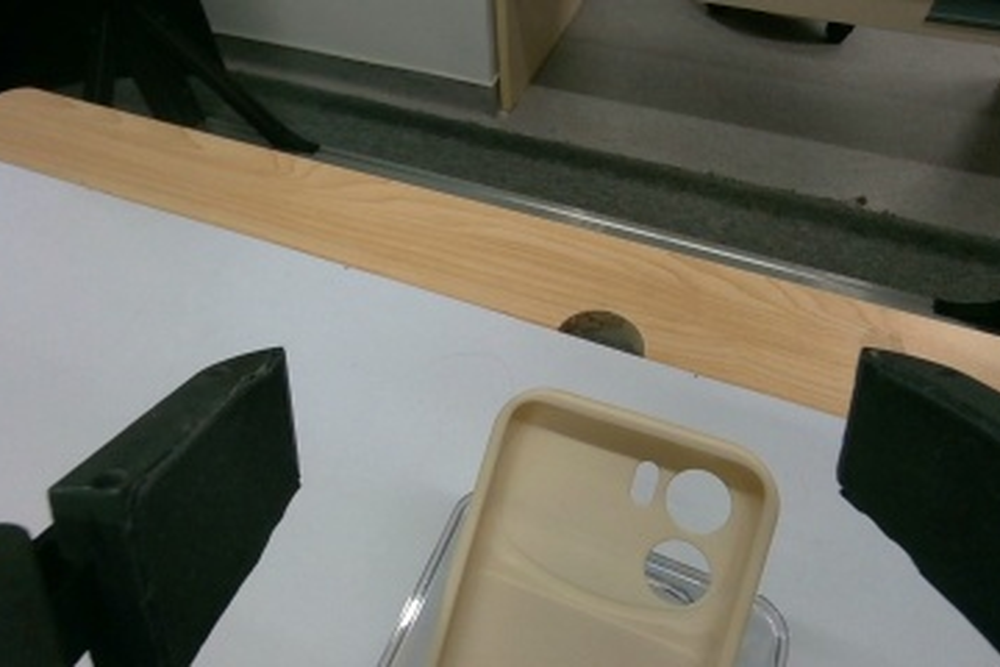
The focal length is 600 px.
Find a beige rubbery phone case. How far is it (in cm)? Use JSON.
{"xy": [551, 604], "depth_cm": 17.8}
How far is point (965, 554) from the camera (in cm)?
7.3
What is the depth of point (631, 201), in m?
1.311
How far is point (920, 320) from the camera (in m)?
0.335
